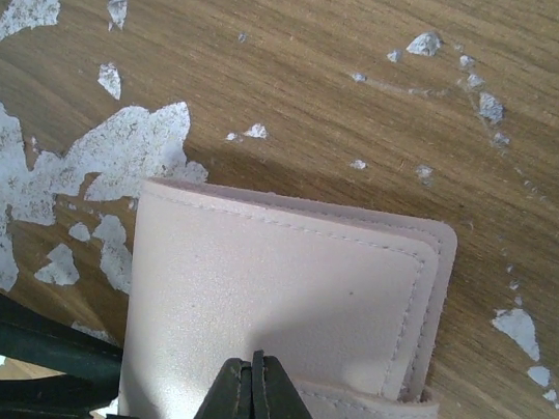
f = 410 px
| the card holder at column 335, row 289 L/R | Right. |
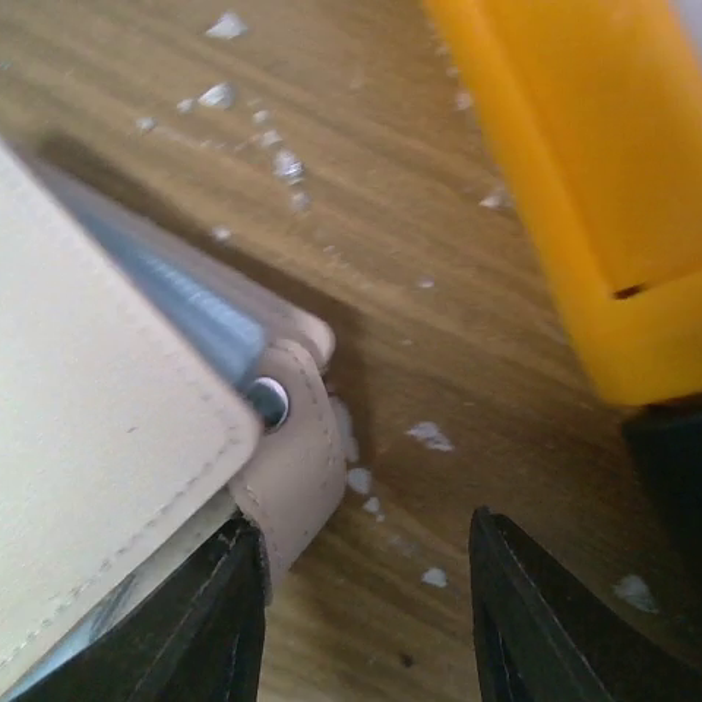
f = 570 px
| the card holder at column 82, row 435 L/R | Left. |
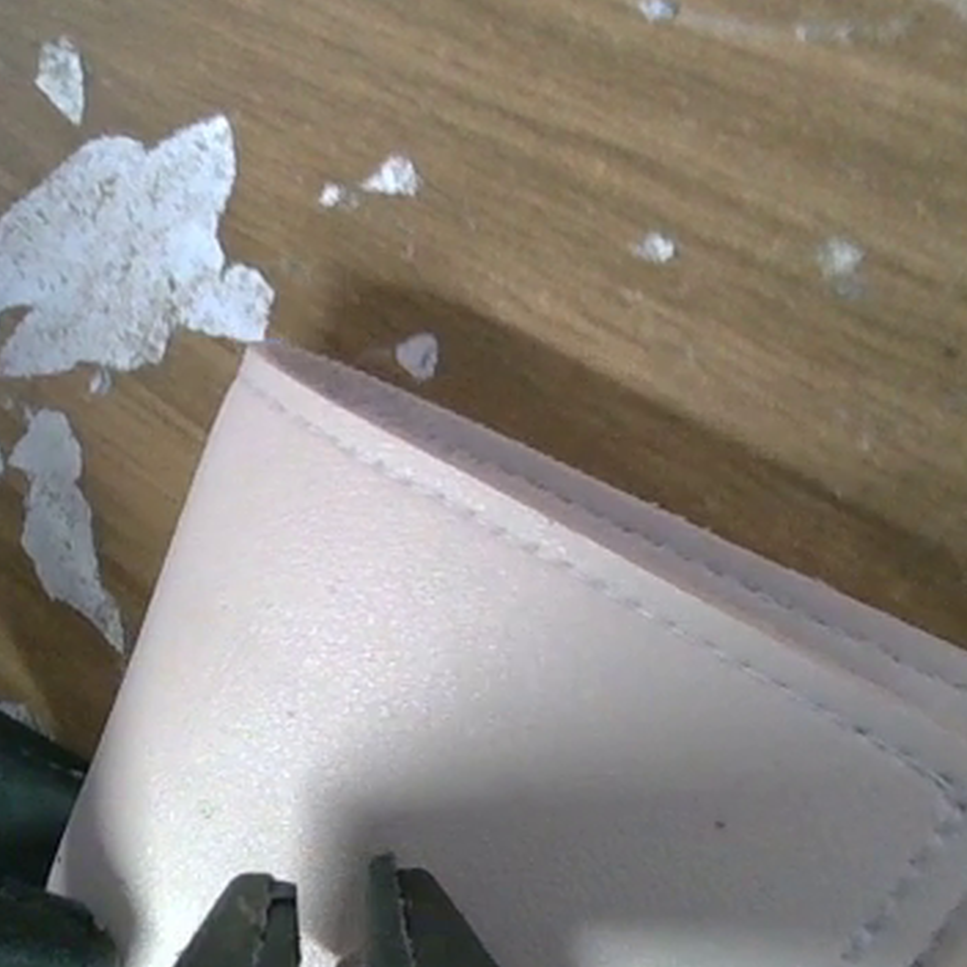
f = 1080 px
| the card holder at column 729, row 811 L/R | Right. |
